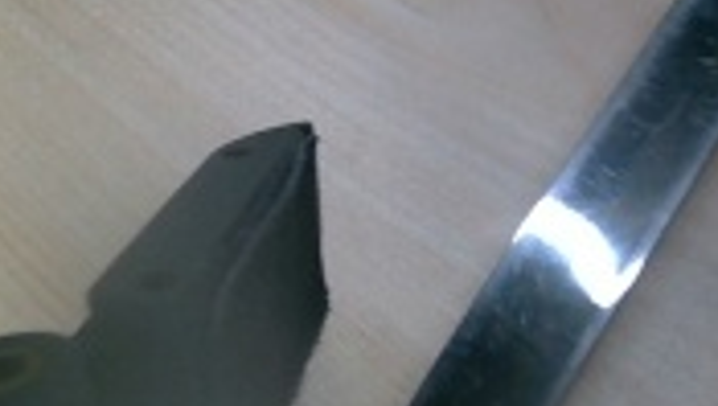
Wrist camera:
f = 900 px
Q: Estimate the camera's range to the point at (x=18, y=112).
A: around 161 mm
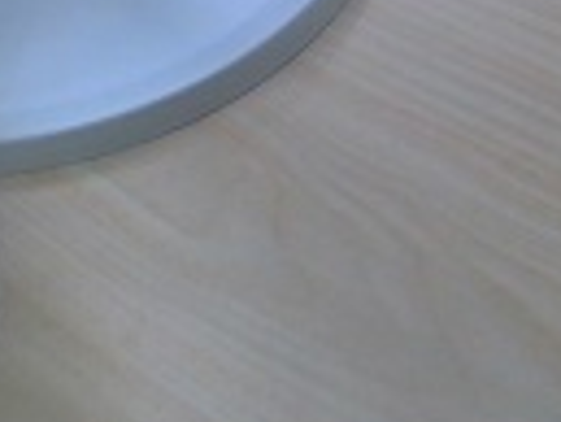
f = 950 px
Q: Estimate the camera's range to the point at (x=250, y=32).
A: around 245 mm
